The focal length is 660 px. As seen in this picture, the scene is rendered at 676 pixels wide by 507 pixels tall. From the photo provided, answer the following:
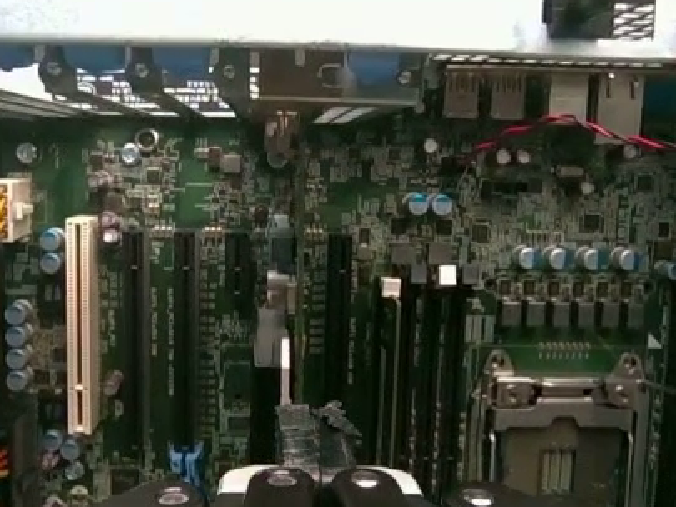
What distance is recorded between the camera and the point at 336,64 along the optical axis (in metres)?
0.148

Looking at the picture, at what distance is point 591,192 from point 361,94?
0.156 m

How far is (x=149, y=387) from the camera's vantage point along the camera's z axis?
26.8 cm

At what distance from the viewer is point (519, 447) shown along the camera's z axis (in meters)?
0.286

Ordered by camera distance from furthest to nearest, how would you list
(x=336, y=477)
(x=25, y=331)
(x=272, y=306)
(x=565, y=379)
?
(x=565, y=379) > (x=25, y=331) > (x=272, y=306) > (x=336, y=477)

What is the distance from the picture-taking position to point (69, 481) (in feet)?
0.886

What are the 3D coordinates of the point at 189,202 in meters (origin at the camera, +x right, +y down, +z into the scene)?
(-0.060, -0.021, 0.260)

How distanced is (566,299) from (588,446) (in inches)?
2.52

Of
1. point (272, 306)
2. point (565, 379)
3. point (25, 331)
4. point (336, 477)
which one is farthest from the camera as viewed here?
point (565, 379)

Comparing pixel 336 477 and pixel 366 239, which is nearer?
pixel 336 477

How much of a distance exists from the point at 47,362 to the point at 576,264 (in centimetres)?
22.1

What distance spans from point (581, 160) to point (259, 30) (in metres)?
0.199

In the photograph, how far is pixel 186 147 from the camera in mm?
257

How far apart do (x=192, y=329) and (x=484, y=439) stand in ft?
0.425

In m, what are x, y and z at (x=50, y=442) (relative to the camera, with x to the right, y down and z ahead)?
(-0.116, 0.077, 0.260)

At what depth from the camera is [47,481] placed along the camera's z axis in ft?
0.880

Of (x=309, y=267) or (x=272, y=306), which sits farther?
(x=309, y=267)

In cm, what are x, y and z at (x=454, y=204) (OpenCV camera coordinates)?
(4.7, -2.0, 27.1)

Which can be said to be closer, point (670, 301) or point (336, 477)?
point (336, 477)

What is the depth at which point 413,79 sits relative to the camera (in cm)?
15.4

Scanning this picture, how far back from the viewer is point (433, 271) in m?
0.264

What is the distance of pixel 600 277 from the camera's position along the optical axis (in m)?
0.281

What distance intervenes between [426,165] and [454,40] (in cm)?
15.5
